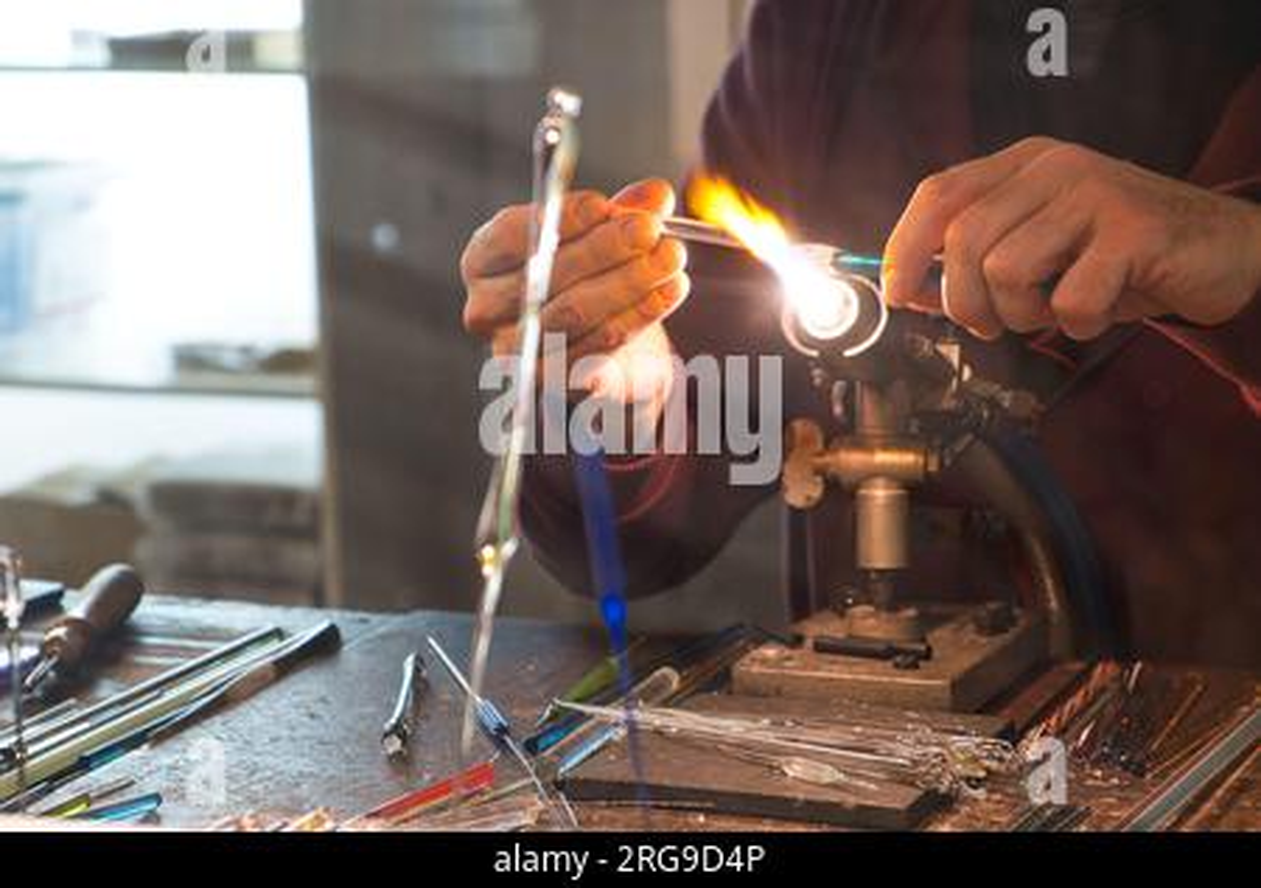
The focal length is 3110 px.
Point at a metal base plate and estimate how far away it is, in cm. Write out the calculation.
Pixel: (889, 684)
Edges: (732, 676), (1046, 654)
Apparent size = √((1046 - 732)² + (676 - 654)²) = 315 px
Actual size ≈ 13.5 cm
Distance = focal length × actual size / apparent size = 3110 × 13.5 / 315 = 133.3 cm
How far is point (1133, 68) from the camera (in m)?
1.478
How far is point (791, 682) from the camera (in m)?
1.333
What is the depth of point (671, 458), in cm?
152.5
